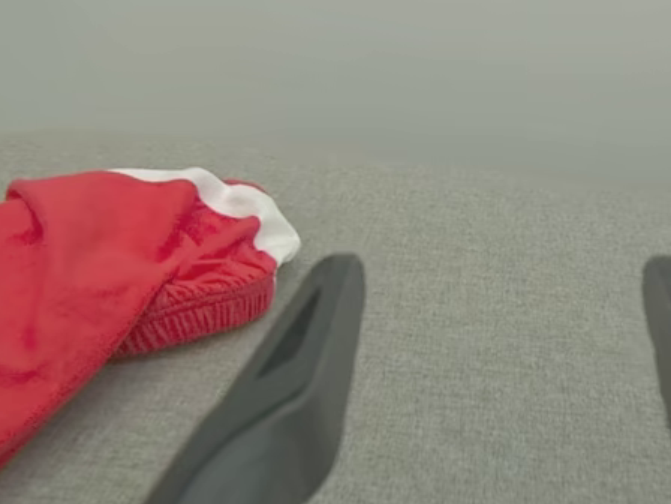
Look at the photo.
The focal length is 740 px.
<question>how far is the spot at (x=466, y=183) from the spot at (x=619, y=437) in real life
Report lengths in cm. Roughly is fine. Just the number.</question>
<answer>20</answer>
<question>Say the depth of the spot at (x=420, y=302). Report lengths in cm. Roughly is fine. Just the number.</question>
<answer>31</answer>
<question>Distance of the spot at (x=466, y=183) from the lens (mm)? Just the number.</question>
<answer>411</answer>
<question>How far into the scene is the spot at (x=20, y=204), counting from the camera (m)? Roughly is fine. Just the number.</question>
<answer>0.30</answer>
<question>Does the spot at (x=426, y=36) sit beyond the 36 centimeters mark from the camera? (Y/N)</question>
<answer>Y</answer>
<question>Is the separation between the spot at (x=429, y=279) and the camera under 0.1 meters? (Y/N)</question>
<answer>N</answer>
